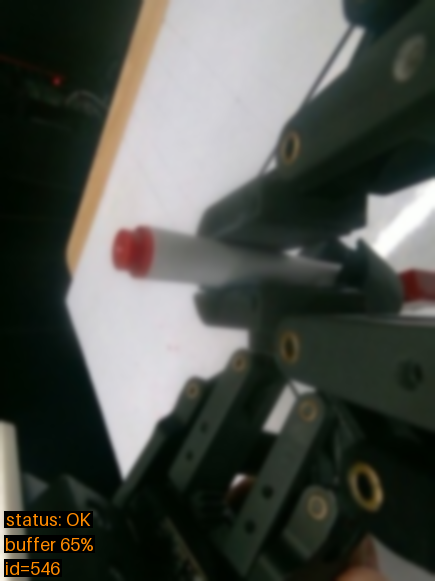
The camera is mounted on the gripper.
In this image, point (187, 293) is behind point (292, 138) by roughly 27.6 centimeters.
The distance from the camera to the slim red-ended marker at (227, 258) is 8.9 centimeters.
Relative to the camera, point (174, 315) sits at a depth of 36.2 centimeters.
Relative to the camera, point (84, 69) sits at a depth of 171.1 centimeters.
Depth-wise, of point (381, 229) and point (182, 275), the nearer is point (182, 275).
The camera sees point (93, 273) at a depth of 51.1 centimeters.
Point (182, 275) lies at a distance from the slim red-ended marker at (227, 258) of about 1.1 centimeters.
